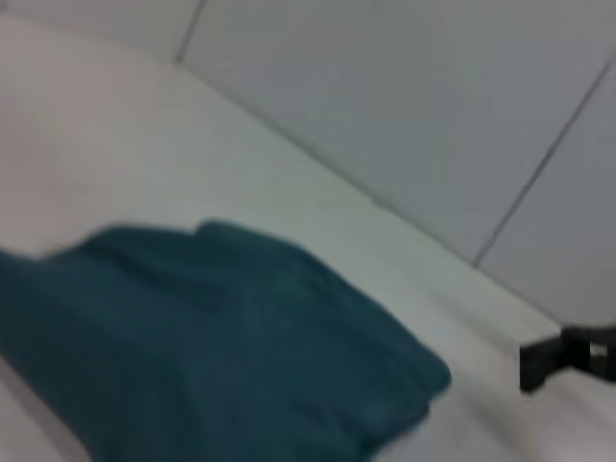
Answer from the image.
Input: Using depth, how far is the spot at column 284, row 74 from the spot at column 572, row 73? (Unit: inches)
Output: 19.8 inches
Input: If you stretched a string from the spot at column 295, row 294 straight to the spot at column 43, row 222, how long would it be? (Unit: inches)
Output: 8.2 inches
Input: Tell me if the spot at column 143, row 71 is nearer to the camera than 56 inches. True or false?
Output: True
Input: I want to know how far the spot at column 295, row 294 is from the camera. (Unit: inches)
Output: 20.2 inches
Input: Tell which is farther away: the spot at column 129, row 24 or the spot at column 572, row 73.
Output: The spot at column 129, row 24
